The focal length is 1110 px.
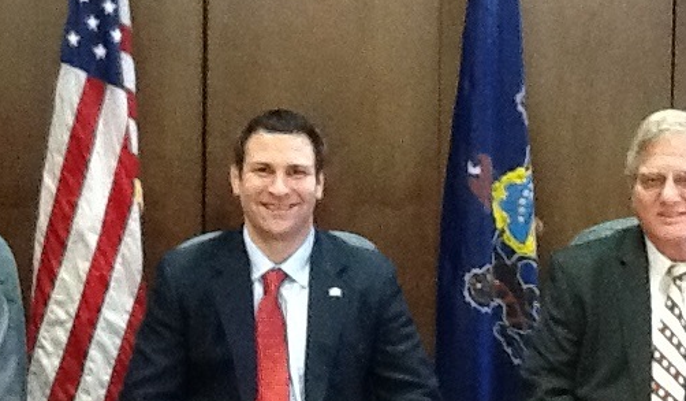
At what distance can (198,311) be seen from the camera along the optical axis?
2.54m

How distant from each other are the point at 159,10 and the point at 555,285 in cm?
163

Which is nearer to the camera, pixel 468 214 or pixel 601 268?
pixel 601 268

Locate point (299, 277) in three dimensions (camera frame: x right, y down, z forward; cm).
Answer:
(-10, 18, 262)

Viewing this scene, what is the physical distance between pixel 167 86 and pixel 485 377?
133 cm

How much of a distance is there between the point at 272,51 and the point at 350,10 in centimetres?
28

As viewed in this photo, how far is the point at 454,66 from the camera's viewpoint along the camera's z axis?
3.58 m

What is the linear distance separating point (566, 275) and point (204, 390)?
86 cm

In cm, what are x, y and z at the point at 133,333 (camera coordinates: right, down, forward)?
(-62, 39, 325)

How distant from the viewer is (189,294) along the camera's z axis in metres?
2.55

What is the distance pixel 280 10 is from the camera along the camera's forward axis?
3.51 m

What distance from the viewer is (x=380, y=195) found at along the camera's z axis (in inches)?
142

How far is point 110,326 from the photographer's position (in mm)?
3225

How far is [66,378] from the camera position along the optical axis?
322 cm

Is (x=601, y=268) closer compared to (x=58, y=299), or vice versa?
(x=601, y=268)

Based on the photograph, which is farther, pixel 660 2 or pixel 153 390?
pixel 660 2

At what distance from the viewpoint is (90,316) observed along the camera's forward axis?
3212mm

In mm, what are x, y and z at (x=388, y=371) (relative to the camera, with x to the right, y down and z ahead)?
(105, 394, 2588)

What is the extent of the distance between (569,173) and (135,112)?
140 cm

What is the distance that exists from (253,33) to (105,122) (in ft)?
1.88

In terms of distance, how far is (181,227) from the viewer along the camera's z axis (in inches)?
140
